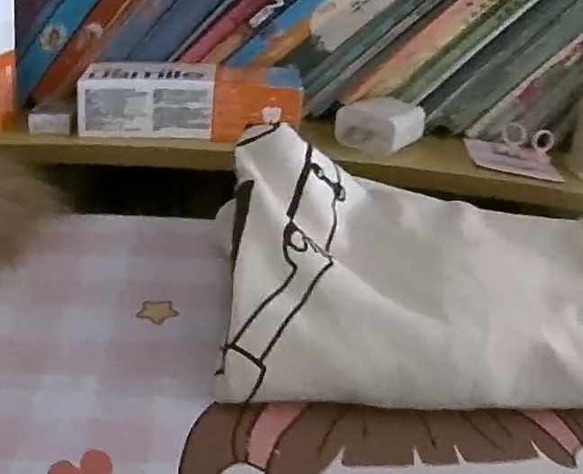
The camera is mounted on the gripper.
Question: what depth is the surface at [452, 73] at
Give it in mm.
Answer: 476

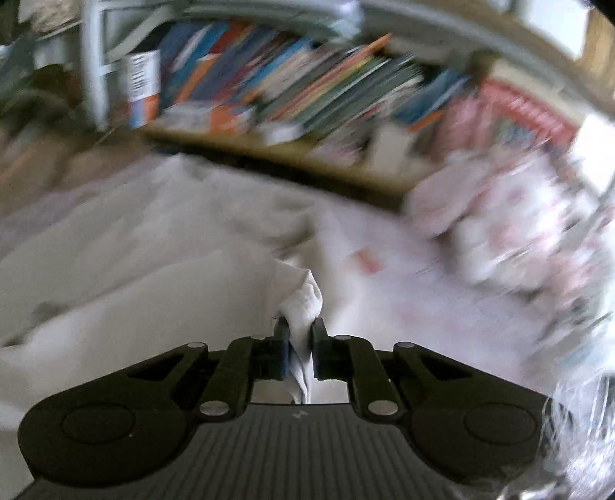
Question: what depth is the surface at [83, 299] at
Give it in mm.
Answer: 228

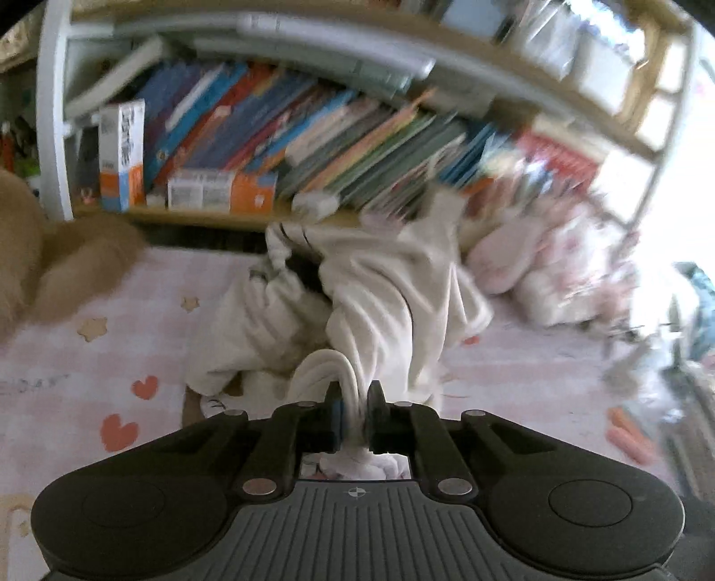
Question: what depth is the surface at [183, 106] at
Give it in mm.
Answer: 354

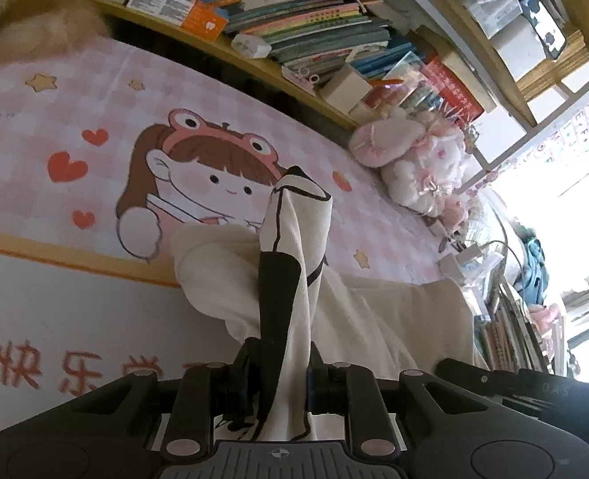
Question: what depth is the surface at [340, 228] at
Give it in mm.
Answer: 399

